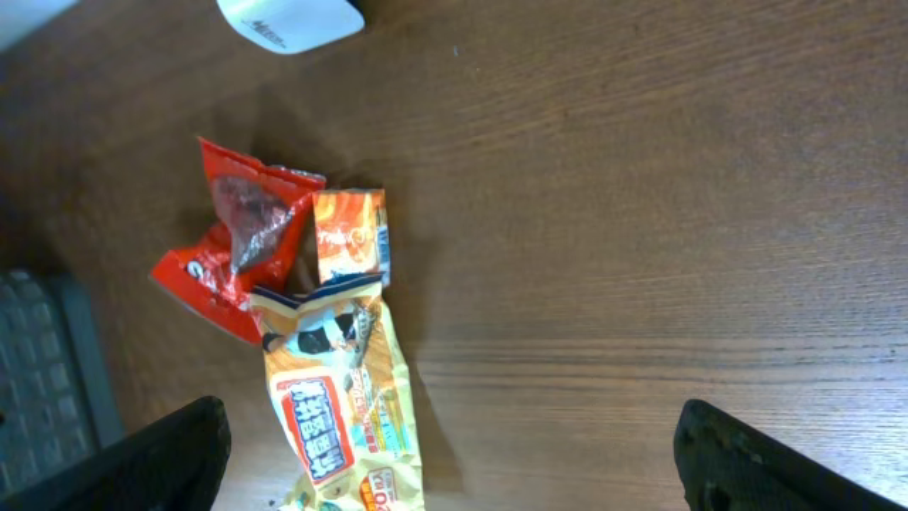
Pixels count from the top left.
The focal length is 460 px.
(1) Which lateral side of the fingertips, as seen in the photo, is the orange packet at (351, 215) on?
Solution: Left
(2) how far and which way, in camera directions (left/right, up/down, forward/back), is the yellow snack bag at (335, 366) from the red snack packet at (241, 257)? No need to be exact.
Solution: 8cm to the right, then 8cm down, then 2cm back
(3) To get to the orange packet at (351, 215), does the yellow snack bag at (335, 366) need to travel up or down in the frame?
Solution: Up
